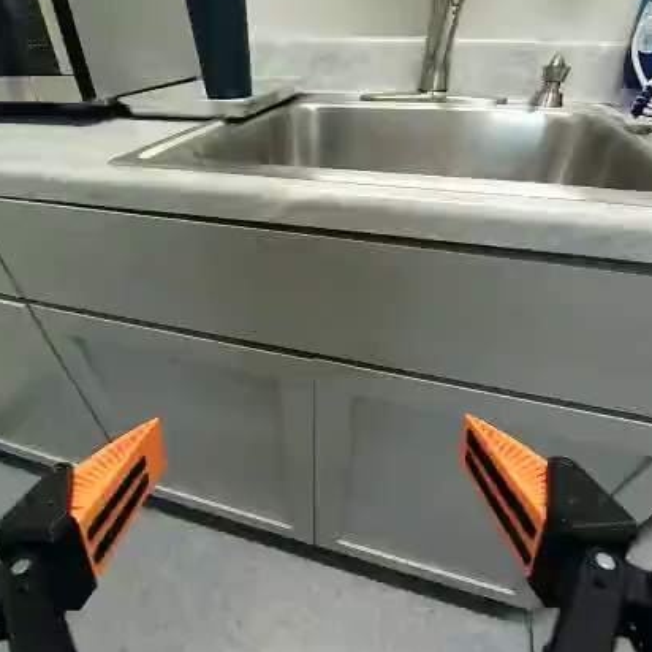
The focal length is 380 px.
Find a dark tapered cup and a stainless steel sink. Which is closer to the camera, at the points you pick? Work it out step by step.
Dark tapered cup: pixel (219, 37), depth ~ 53.2 cm
Stainless steel sink: pixel (423, 147), depth ~ 70.0 cm
Compare the depths: 53.2 < 70.0
Closer to the camera: dark tapered cup
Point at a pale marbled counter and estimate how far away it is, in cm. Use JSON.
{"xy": [73, 157], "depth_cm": 43.9}
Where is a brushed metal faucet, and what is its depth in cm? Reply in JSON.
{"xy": [442, 21], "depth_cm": 59.2}
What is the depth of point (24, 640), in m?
0.09
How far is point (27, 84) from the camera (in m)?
0.56
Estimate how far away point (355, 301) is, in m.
0.40
